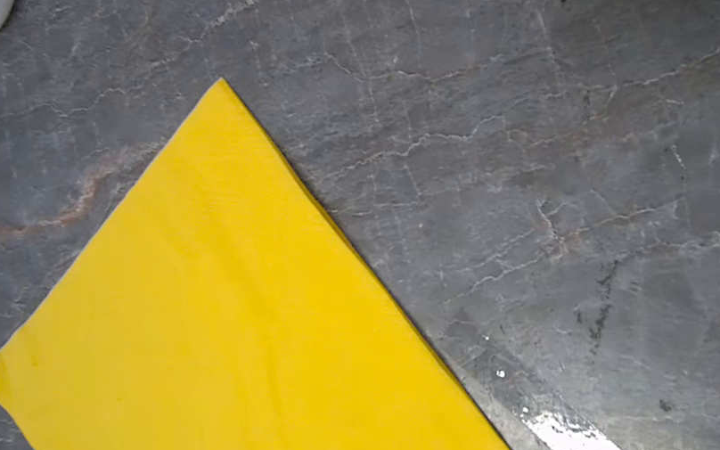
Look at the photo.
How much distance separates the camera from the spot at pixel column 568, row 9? 20.1 cm
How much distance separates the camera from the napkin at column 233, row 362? 29.5 cm
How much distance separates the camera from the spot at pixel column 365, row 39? 24.2 cm
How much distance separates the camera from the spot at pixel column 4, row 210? 35.5 cm
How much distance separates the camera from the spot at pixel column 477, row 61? 22.1 cm
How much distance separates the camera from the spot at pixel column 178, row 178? 29.6 cm
